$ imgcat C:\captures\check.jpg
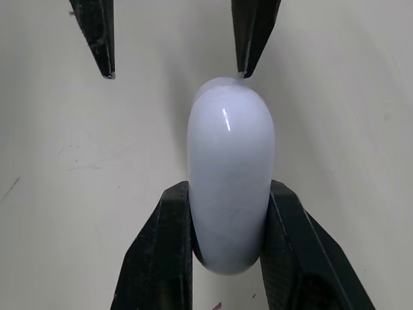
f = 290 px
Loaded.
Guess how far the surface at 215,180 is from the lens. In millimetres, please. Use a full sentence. In camera coordinates, the surface at 215,180 has a depth of 67 mm.
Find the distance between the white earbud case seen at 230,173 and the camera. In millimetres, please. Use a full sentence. Along the camera's viewing axis, the white earbud case seen at 230,173 is 66 mm out.
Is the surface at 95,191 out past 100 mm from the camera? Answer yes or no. Yes
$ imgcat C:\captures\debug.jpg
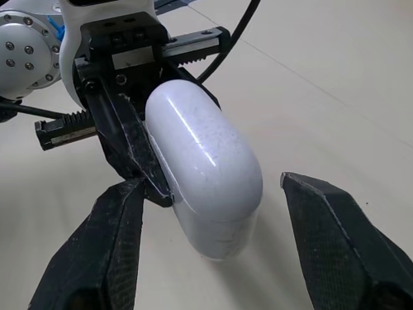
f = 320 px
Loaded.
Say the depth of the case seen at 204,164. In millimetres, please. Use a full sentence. The camera is separated from the case seen at 204,164 by 83 mm.
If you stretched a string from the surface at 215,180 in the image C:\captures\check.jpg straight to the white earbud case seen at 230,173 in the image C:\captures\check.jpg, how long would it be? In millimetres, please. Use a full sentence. Measured point to point, the surface at 215,180 in the image C:\captures\check.jpg and the white earbud case seen at 230,173 in the image C:\captures\check.jpg are 4 mm apart.
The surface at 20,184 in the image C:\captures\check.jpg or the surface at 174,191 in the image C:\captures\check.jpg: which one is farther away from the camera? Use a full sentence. Of the surface at 20,184 in the image C:\captures\check.jpg and the surface at 174,191 in the image C:\captures\check.jpg, the camera is farther from the surface at 20,184 in the image C:\captures\check.jpg.
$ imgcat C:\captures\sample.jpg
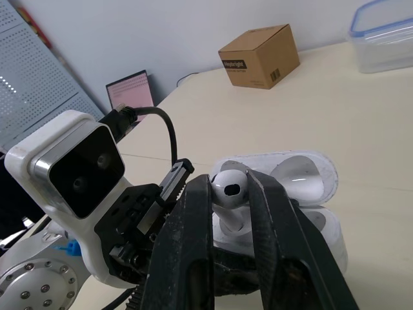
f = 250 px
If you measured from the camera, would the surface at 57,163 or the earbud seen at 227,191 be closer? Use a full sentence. Measured from the camera, the closer of the surface at 57,163 and the earbud seen at 227,191 is the earbud seen at 227,191.
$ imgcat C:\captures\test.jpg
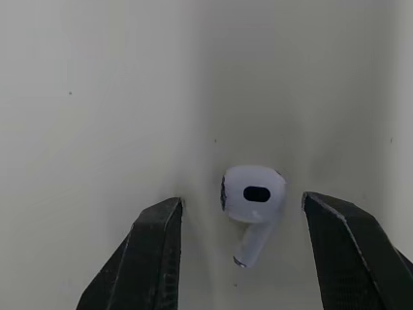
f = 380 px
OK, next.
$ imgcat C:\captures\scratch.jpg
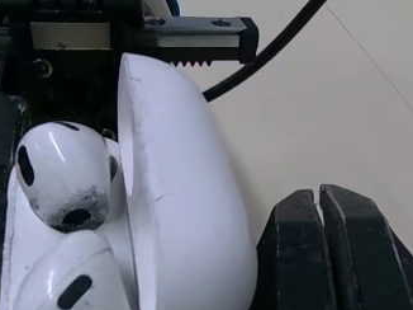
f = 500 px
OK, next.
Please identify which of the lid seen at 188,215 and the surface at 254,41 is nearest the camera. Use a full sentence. Between the lid seen at 188,215 and the surface at 254,41, the one that comes first in depth is the lid seen at 188,215.
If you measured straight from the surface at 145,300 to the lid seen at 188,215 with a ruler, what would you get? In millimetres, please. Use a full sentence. Going straight from the surface at 145,300 to the lid seen at 188,215 covers 12 mm.
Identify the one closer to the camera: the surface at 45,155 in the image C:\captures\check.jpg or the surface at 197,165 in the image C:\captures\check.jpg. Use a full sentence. Of the surface at 45,155 in the image C:\captures\check.jpg and the surface at 197,165 in the image C:\captures\check.jpg, the shallower in depth is the surface at 197,165 in the image C:\captures\check.jpg.
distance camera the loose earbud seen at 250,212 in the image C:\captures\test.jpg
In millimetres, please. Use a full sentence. The estimated depth of the loose earbud seen at 250,212 in the image C:\captures\test.jpg from the camera is 96 mm.
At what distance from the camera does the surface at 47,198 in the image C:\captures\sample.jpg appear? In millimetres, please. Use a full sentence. From where the picture was taken, the surface at 47,198 in the image C:\captures\sample.jpg is about 130 mm away.
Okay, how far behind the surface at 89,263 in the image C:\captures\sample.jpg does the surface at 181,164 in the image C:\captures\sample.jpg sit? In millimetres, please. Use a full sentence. Depth-wise, the surface at 181,164 in the image C:\captures\sample.jpg exceeds the surface at 89,263 in the image C:\captures\sample.jpg by 32 mm.
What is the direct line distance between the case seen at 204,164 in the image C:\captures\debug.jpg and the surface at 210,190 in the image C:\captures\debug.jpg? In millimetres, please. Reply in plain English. Straight-line distance, the case seen at 204,164 in the image C:\captures\debug.jpg to the surface at 210,190 in the image C:\captures\debug.jpg: 7 mm.
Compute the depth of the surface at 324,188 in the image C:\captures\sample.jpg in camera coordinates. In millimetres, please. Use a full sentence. The distance between the lens and the surface at 324,188 in the image C:\captures\sample.jpg is 99 mm.
